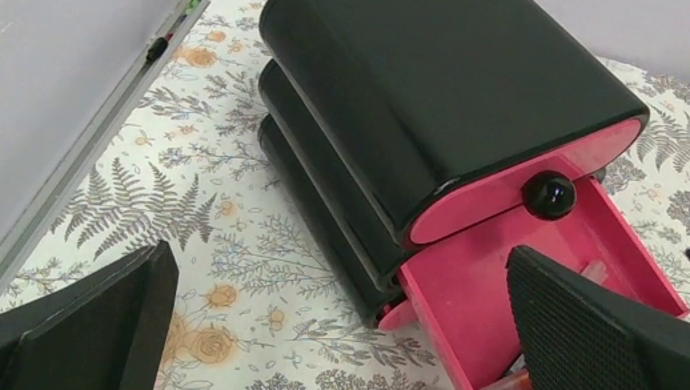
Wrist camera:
nearer item, the surface at (180, 169) vs the surface at (352, 185) - The surface at (352, 185)
camera-to-surface at (31, 210) distance - 51 centimeters
3D dist the surface at (180, 169) to the surface at (442, 322) - 27 centimeters
estimated depth of the surface at (21, 328) - 9 centimeters
estimated depth of the surface at (84, 366) - 10 centimeters
viewer distance to the surface at (426, 345) - 44 centimeters
depth reading for the surface at (442, 322) - 37 centimeters
the surface at (426, 345) → the surface at (352, 185) length - 15 centimeters
